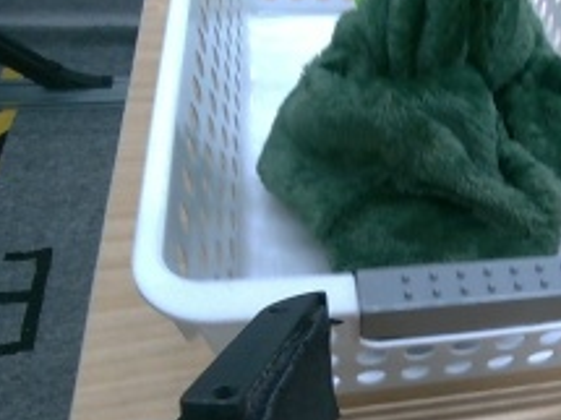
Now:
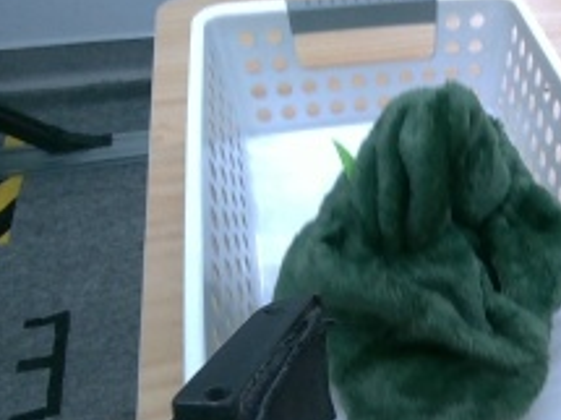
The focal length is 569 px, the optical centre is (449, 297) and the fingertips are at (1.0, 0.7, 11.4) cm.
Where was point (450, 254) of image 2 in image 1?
[464, 83]
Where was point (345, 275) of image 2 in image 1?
[344, 92]
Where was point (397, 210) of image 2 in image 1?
[410, 32]
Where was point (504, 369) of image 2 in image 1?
[514, 222]
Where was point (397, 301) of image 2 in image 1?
[401, 121]
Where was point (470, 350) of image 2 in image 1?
[478, 195]
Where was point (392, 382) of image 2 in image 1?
[387, 226]
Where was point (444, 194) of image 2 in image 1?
[464, 19]
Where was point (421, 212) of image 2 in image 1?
[435, 36]
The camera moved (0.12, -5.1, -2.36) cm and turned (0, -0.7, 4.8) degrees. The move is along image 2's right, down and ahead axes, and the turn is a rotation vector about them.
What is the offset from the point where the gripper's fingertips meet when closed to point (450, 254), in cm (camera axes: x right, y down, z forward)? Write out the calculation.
Same point in image 1: (464, 83)
Lens distortion: small
Corrected for the turn = (464, 83) rotated by (0, 0.7, -4.8) degrees = (453, 82)
Shift in y = 82 - 254 = -172 px
Pixels from centre = 82 - 297 = -215 px
Depth = (focal length * move down - pixels from centre * move ahead) / shift = (569 * (-5.1) - (-215) * (-2.36)) / (-172) = (-2901.9 - 507.4) / (-172) = -3409.3 / (-172) = 19.8 cm
Right of the camera = (x - centre x) * depth / focal length = (450 - 449) * 19.8 / 569 = 0.0 cm
Down from the camera = (y - centre y) * depth / focal length = (254 - 297) * 19.8 / 569 = -1.5 cm
Offset = (right, down, depth) - fingertips = (0.0, -1.5, 19.8) - (1.0, 0.7, 11.4) = (-1.0, -2.2, 8.4) cm
Is that point where the fingertips would close? no
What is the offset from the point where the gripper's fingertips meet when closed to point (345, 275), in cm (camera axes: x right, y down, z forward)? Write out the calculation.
Same point in image 1: (344, 92)
Lens distortion: small
Corrected for the turn = (344, 92) rotated by (0, 0.7, -4.8) degrees = (334, 102)
Shift in y = 102 - 275 = -173 px
Pixels from centre = 102 - 297 = -195 px
Depth = (focal length * move down - pixels from centre * move ahead) / shift = (569 * (-5.1) - (-195) * (-2.36)) / (-173) = (-2901.9 - 460.2) / (-173) = -3362.1 / (-173) = 19.4 cm
Right of the camera = (x - centre x) * depth / focal length = (345 - 449) * 19.4 / 569 = -3.5 cm
Down from the camera = (y - centre y) * depth / focal length = (275 - 297) * 19.4 / 569 = -0.8 cm
Offset = (right, down, depth) - fingertips = (-3.5, -0.8, 19.4) - (1.0, 0.7, 11.4) = (-4.5, -1.5, 8.0) cm
Is that point where the fingertips would close? no
